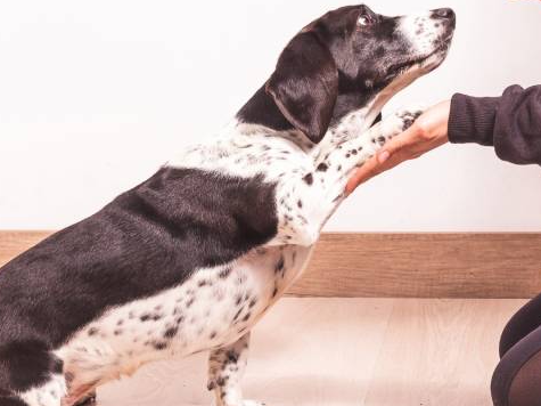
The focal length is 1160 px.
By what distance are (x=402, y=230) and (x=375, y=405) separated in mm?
1055

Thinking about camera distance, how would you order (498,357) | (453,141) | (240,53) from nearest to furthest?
1. (453,141)
2. (498,357)
3. (240,53)

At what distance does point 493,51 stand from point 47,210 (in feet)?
5.30

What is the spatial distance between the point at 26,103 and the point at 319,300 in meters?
1.20

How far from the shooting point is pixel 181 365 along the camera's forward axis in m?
3.34

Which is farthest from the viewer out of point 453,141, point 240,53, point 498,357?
point 240,53

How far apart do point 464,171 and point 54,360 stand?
161 cm

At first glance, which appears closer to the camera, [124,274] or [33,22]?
[124,274]

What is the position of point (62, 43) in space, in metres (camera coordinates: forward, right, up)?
(3.91, -0.69, 0.53)

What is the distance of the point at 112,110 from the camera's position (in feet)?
12.9

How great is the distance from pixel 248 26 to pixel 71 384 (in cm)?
149

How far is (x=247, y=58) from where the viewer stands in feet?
12.4

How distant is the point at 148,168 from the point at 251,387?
1084 millimetres

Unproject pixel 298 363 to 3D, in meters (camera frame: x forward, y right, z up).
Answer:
(3.28, 0.08, -0.45)

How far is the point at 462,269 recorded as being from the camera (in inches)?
149

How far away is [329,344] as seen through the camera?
3408 mm

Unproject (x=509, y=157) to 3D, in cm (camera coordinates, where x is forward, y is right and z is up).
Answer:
(233, 48, 9)

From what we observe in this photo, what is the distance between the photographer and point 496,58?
11.8 feet

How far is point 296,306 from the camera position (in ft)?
12.6

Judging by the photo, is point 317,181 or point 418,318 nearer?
point 317,181

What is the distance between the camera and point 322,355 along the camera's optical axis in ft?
10.9

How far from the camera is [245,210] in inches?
103
